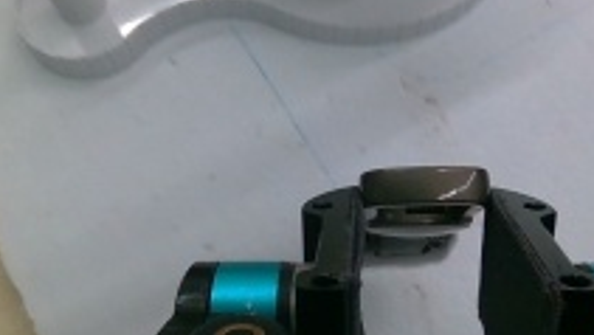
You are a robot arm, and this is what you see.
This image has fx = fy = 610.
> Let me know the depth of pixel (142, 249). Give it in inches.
10.4 inches
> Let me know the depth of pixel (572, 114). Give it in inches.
11.1 inches
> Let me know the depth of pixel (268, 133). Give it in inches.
11.1 inches
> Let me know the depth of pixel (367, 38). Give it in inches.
11.5 inches
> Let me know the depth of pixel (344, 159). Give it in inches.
10.9 inches
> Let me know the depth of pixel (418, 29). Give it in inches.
11.6 inches
